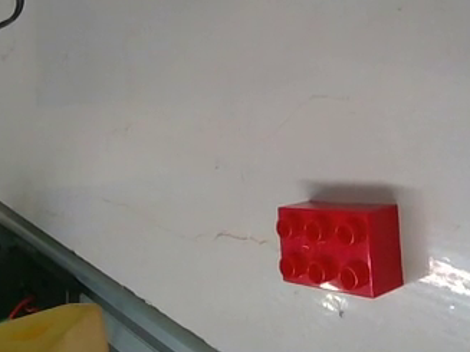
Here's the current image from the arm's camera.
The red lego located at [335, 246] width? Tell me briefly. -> Best guess: 3.2 cm.
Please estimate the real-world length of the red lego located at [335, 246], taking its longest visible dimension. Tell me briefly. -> I'd guess 4.9 cm.
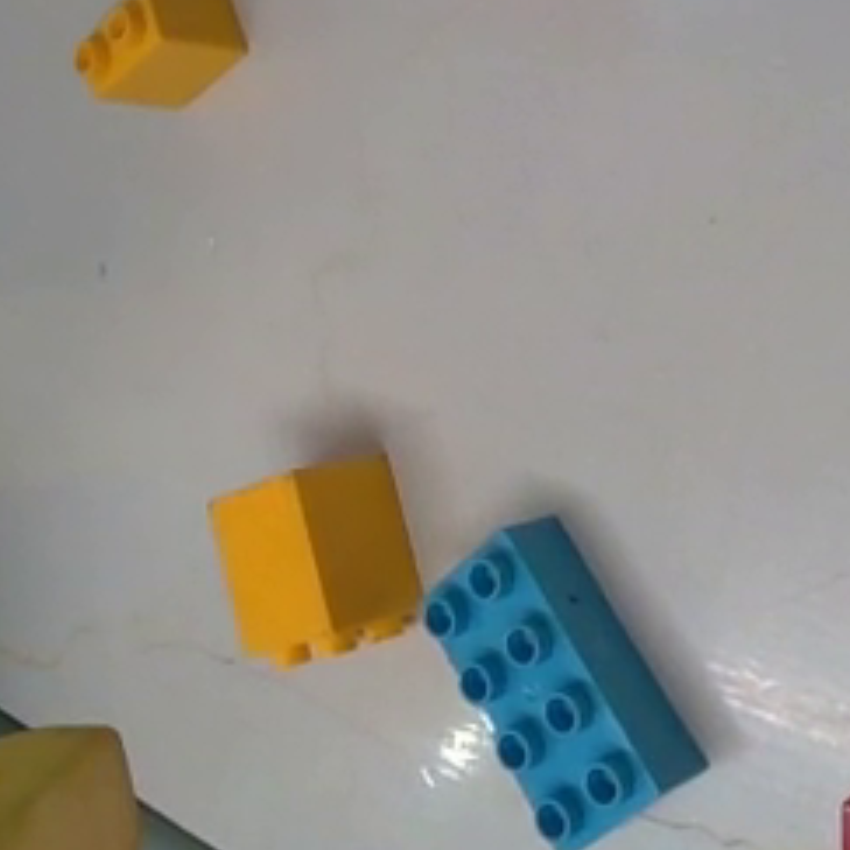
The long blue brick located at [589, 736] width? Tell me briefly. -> Best guess: 3.4 cm.
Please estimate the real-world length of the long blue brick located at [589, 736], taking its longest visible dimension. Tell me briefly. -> I'd guess 6.2 cm.
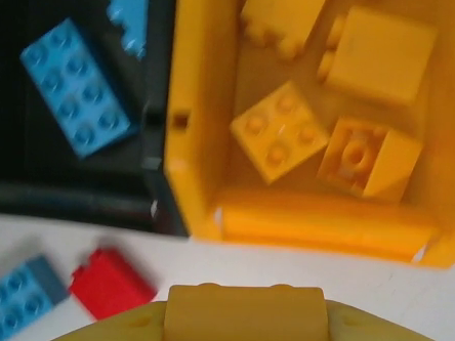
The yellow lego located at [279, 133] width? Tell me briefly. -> Best guess: 3.3 cm.
